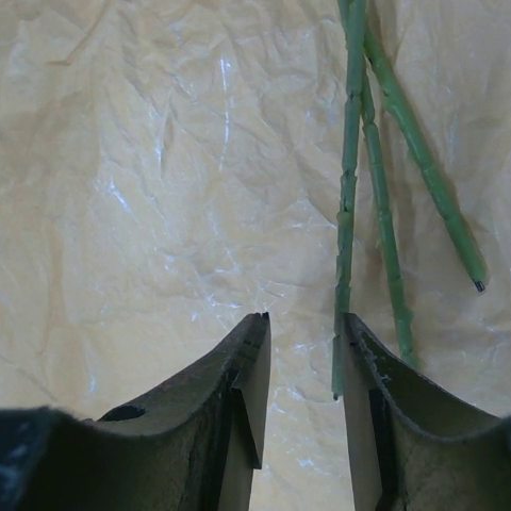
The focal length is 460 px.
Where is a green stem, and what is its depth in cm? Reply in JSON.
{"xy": [397, 105], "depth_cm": 14.1}
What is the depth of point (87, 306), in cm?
21.3
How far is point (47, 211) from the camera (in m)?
0.204
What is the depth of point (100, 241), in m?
0.200
